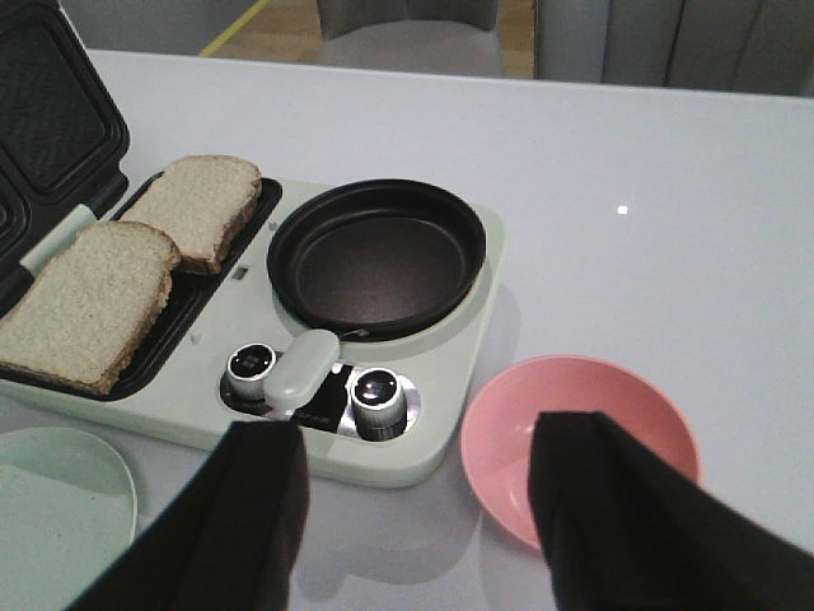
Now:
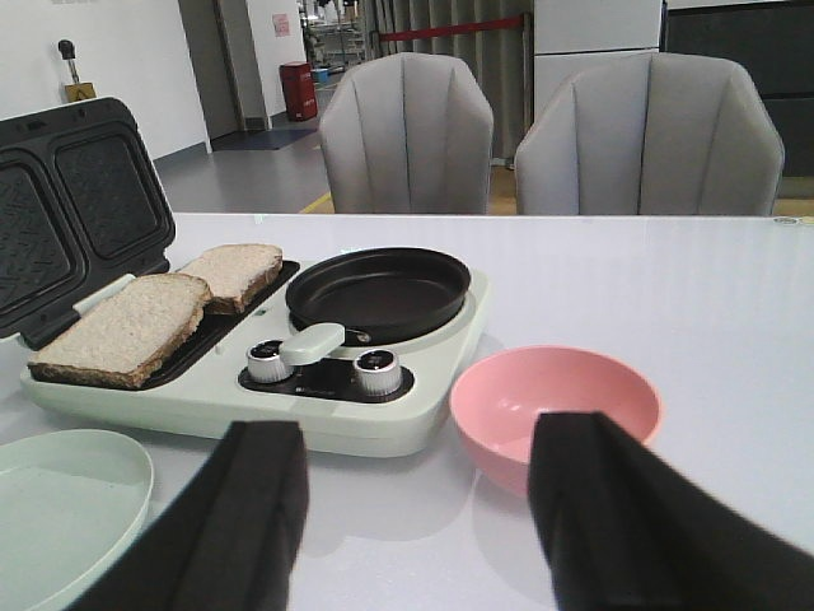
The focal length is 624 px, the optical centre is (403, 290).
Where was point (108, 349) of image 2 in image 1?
[66, 340]
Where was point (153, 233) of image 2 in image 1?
[102, 145]
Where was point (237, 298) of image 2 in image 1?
[210, 258]
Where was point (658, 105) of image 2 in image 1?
out of view
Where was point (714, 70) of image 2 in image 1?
out of view
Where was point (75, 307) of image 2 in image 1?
[22, 262]
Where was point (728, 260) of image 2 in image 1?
[779, 173]
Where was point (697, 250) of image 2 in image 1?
[745, 153]
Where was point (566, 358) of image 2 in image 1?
[593, 372]
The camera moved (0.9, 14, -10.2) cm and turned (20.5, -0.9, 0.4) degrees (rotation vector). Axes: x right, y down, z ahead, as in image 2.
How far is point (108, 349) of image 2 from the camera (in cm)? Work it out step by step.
Match in image 1: (66, 340)
Lens distortion: small
Corrected for the turn = (66, 340) rotated by (-20.5, 0.9, -0.4) degrees = (47, 583)
Shift in y = 583 - 349 = 234 px
Pixels from centre = 583 - 290 = 293 px
Depth = (focal length × move down - pixels from centre × move ahead) / shift = (624 × 14 - 293 × (-10.2)) / 234 = (8736 - (-2988.6)) / 234 = 11724.6 / 234 = 50.1 cm
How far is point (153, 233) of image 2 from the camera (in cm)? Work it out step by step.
Match in image 1: (102, 145)
Lens distortion: small
Corrected for the turn = (102, 145) rotated by (-20.5, 0.9, -0.4) degrees = (119, 373)
Shift in y = 373 - 233 = 140 px
Pixels from centre = 373 - 290 = 83 px
Depth = (focal length × move down - pixels from centre × move ahead) / shift = (624 × 14 - 83 × (-10.2)) / 140 = (8736 - (-846.6)) / 140 = 9582.6 / 140 = 68.4 cm
